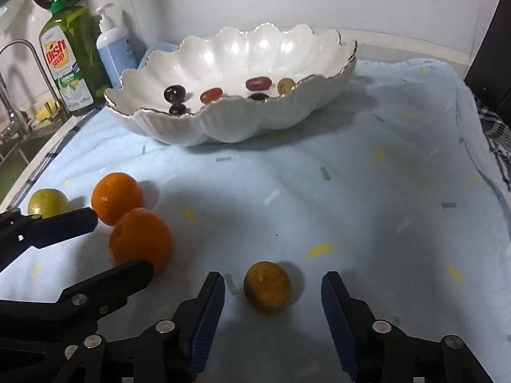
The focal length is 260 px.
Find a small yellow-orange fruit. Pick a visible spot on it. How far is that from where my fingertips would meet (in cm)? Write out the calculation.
Where the fingertips would meet: pixel (275, 279), depth ≈ 12.9 cm
Small yellow-orange fruit: pixel (267, 285), depth ≈ 12.6 cm
Forward = object depth - fingertip depth = 12.6 - 12.9 = -0.3 cm
Right of the fingertips ≈ -0.4 cm
Down from the fingertips ≈ 0.3 cm
Total distance = √(forward² + right² + down²) = √((-0.3)² + (-0.4)² + 0.3²) = 0.6 cm
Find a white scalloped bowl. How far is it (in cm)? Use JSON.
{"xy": [227, 126], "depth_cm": 17.8}
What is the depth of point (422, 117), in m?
0.241
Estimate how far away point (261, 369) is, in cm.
11.5
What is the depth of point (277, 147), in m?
0.222
